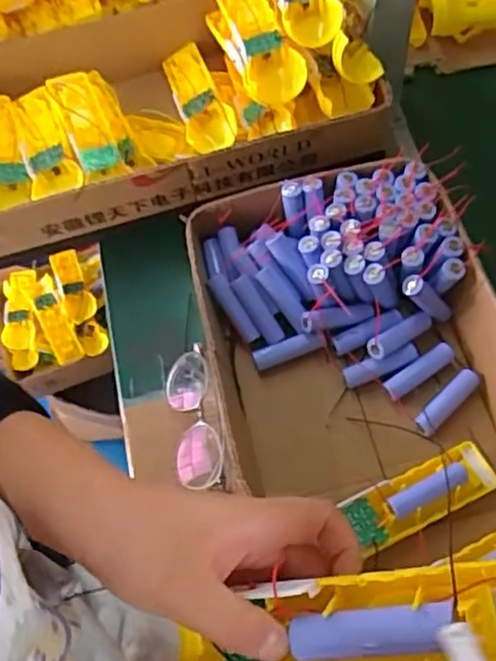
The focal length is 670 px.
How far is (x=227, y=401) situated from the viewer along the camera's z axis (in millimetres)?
589

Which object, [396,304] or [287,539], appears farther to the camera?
[396,304]

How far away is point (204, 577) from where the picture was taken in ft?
0.841

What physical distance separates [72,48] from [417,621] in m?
0.682

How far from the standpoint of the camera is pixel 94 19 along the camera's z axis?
0.732 m

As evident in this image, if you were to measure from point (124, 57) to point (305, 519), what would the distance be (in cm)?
61.4

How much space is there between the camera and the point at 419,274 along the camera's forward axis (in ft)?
1.808

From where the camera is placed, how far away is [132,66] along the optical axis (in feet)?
2.454

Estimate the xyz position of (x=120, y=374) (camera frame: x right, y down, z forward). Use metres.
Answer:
(-0.115, 0.043, 0.604)

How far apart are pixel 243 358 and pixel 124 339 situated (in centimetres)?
11.7

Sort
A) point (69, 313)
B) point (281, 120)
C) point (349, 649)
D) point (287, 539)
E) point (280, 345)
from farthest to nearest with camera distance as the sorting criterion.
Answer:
point (69, 313)
point (281, 120)
point (280, 345)
point (287, 539)
point (349, 649)

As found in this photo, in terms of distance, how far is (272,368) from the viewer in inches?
23.06

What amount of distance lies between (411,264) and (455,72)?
0.330 metres

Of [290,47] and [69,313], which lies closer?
[290,47]

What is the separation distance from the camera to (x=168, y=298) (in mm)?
651

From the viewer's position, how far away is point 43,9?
75.2 cm

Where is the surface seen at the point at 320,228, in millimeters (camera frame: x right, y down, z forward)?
(62, -83, 576)

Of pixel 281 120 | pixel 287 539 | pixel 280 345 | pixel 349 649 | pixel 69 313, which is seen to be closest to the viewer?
pixel 349 649

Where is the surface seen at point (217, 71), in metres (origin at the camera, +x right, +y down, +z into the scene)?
(-0.032, -0.275, 0.755)

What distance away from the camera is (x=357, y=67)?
63.0 cm

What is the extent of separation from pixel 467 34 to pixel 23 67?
476 mm

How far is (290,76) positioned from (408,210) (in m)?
0.160

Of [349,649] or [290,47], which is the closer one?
[349,649]
